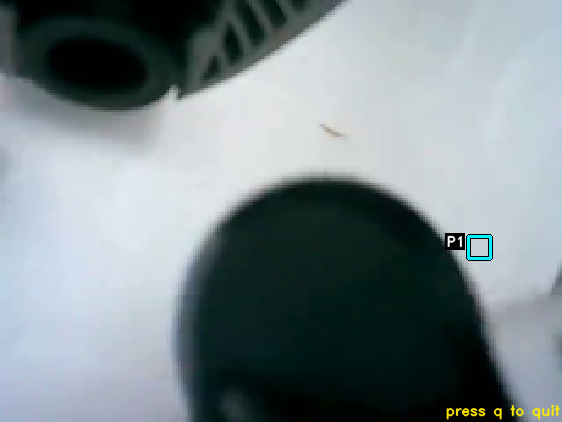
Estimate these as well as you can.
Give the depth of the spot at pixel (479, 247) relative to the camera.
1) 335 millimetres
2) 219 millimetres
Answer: 2
